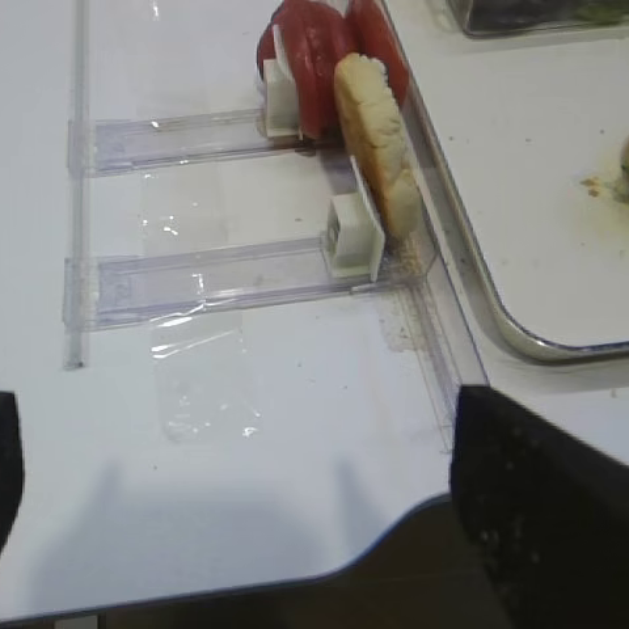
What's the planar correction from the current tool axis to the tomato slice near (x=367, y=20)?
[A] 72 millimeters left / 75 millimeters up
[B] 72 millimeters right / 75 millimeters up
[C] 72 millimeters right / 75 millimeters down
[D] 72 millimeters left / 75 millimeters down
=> B
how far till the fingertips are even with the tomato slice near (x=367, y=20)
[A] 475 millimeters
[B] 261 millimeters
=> B
